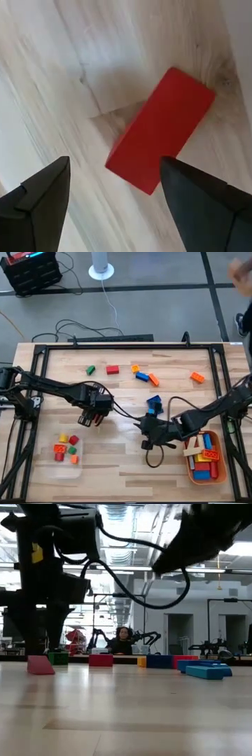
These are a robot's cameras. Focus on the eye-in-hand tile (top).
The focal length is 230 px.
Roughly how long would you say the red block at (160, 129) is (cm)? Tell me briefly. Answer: It measures roughly 6.4 centimetres.
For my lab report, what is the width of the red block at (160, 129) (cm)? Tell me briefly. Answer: About 2.9 centimetres, judging by the image.
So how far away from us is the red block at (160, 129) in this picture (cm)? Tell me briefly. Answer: Its depth is about 11.8 centimetres.
